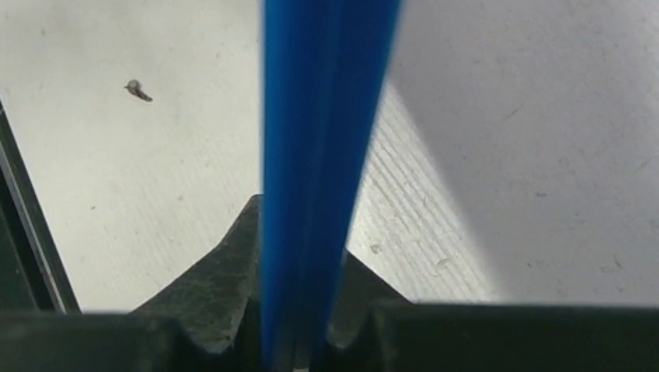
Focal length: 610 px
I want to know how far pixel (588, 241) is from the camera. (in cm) about 24.9 centimetres
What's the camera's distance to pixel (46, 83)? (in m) about 0.407 metres
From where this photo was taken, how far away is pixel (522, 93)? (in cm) about 26.1 centimetres
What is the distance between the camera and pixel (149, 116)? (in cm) about 36.0 centimetres
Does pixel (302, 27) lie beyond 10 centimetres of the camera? no
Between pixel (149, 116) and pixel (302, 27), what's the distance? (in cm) about 32.9 centimetres
